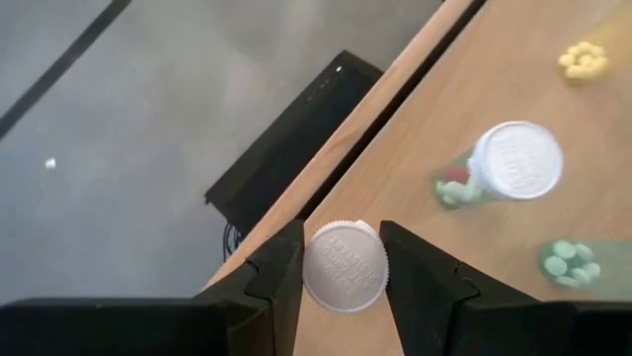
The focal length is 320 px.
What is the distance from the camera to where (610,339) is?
1.45 inches

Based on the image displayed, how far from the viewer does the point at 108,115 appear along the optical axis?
1225mm

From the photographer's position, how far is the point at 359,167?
16.6 centimetres

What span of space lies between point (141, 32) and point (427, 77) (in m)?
1.447

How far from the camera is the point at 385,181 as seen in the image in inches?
6.44

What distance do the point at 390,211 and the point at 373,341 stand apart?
0.063m

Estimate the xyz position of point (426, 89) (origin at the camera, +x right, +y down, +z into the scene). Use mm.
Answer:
(58, -49, 170)

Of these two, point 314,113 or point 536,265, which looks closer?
point 536,265

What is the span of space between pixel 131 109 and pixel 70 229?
1.636ft

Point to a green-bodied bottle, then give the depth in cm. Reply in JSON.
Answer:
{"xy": [499, 173], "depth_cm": 10.1}

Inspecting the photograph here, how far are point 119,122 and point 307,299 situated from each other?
4.368 feet

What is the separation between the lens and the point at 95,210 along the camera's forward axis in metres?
1.170

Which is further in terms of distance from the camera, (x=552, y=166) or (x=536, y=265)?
(x=536, y=265)

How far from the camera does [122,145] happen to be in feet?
3.937

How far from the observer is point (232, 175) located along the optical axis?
0.676 metres

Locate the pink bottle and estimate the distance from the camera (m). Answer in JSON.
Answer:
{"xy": [345, 266], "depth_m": 0.092}

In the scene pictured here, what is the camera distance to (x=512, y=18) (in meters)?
0.171

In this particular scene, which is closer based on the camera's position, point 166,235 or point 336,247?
point 336,247

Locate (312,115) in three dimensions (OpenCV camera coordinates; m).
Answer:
(-0.012, -0.139, 0.680)
